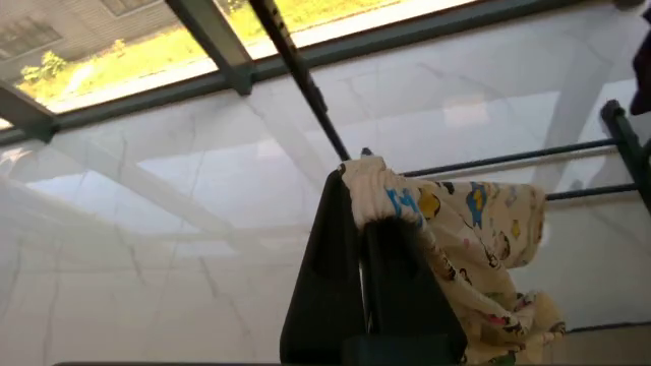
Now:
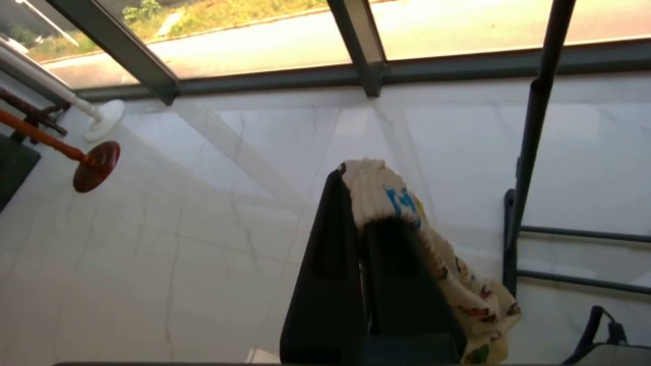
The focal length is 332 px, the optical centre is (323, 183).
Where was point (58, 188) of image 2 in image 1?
out of view
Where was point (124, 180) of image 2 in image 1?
out of view
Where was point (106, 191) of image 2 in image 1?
out of view
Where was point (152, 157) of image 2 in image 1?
[33, 198]
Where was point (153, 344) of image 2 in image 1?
out of view
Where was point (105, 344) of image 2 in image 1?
out of view
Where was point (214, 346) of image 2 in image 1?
out of view
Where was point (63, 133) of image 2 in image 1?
out of view
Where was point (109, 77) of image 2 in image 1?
out of view
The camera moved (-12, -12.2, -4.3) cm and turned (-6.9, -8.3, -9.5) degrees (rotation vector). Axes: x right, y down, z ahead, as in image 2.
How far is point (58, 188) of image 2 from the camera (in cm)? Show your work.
Match in image 1: out of view, so can't triangulate
Estimated depth ~ 130.0 cm
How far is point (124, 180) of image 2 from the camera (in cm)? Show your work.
Match in image 1: out of view, so can't triangulate
Estimated depth ~ 115.2 cm
